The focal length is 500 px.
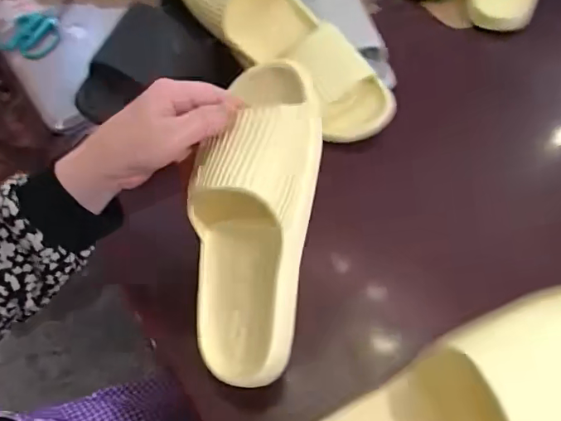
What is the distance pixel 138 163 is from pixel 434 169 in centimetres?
87.1

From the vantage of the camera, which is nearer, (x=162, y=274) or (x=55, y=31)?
(x=162, y=274)

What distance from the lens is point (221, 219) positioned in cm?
41.6

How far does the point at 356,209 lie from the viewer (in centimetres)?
118.4

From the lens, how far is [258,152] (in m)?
0.38

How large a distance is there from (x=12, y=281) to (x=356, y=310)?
957 millimetres

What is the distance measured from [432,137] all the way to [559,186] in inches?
11.22

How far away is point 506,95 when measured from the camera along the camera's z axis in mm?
976

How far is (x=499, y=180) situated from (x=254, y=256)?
85.2cm

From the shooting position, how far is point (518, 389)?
11.46 inches

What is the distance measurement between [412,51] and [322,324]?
0.67 m

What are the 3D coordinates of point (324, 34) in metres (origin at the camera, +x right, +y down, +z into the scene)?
(0.048, -0.199, 0.578)

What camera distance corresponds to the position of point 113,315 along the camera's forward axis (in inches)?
48.93

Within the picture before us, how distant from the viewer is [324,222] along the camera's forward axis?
3.971 feet

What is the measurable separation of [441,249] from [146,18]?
2.915 ft

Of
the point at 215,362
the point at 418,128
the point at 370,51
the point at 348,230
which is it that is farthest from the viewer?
the point at 348,230

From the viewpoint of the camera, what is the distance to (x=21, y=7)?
729 millimetres

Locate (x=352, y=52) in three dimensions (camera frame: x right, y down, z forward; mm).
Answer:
(80, -178, 578)

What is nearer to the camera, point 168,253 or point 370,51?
point 168,253

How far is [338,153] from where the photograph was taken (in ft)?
3.63

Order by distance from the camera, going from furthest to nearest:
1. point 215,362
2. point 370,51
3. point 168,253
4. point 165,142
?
point 370,51 > point 168,253 > point 215,362 > point 165,142

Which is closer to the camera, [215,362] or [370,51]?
[215,362]

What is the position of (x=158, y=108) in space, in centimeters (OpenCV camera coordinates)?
(-9.0, -7.4, 36.3)
